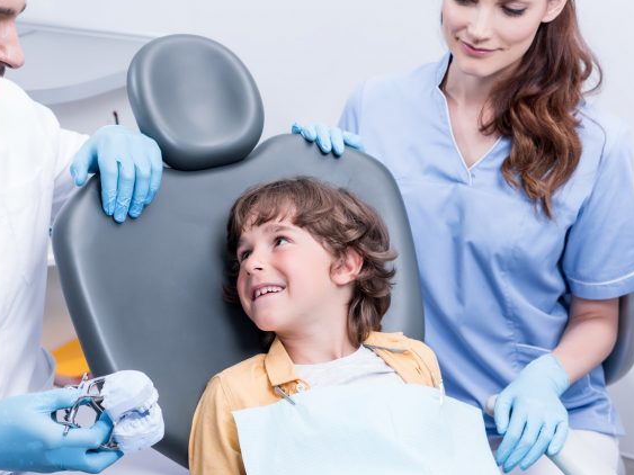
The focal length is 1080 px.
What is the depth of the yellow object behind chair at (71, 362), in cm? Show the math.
Edges: (62, 344), (76, 381)
True size ≈ 8.4 cm
Size in pixels = √((76 - 62)² + (381 - 344)²) = 40 px
Distance = focal length · true size / size in pixels = 1080 · 8.4 / 40 = 226.8 cm
